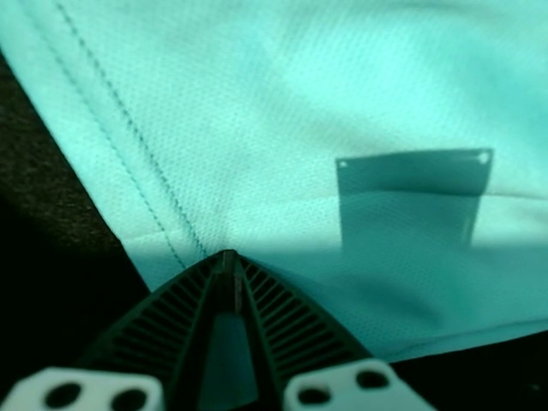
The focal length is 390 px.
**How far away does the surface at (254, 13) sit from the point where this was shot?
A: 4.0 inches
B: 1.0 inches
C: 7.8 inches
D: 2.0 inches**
A

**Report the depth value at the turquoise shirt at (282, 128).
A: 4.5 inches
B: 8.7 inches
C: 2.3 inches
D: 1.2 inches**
A

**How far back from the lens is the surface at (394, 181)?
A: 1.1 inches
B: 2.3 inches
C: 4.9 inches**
C

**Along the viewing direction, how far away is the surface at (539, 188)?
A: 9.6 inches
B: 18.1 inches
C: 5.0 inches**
C

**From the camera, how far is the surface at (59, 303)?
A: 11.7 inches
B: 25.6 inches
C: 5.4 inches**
C

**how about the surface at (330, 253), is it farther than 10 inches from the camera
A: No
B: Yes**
A

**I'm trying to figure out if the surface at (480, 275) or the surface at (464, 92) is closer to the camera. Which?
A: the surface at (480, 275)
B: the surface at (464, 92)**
B

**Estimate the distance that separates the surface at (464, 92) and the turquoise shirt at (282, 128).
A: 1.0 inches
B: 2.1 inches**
B

